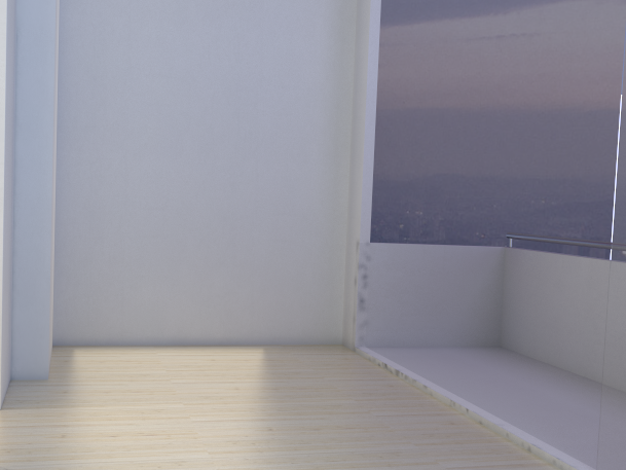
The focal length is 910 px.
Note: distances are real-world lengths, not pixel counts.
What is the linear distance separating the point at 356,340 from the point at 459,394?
161 cm

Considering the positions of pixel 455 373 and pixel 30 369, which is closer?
pixel 30 369

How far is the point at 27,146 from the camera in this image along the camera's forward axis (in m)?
5.02

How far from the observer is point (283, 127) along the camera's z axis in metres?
6.55

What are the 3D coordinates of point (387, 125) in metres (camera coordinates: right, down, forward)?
(0.83, -1.21, 10.20)

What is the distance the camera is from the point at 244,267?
257 inches

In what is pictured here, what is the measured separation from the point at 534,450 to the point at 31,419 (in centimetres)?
226

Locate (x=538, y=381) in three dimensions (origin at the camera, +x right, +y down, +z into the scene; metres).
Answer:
(1.35, 0.87, 5.36)

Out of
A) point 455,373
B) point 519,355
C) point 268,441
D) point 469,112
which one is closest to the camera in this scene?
point 268,441

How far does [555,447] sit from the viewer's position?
3827mm

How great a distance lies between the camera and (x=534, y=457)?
12.5 feet

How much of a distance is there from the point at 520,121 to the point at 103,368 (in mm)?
5441

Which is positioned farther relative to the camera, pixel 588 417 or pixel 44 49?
pixel 44 49

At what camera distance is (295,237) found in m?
6.61

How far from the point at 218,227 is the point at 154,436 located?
8.79 ft

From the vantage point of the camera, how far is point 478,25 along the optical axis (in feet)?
31.3

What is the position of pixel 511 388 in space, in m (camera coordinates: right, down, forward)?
(1.13, 0.87, 5.11)

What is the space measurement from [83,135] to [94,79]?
38 cm

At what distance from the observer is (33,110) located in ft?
16.5

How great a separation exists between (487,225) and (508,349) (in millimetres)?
3087

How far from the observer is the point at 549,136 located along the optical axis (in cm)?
909

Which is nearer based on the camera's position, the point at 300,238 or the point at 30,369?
the point at 30,369

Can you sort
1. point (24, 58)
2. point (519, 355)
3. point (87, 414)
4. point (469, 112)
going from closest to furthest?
point (87, 414) → point (24, 58) → point (519, 355) → point (469, 112)
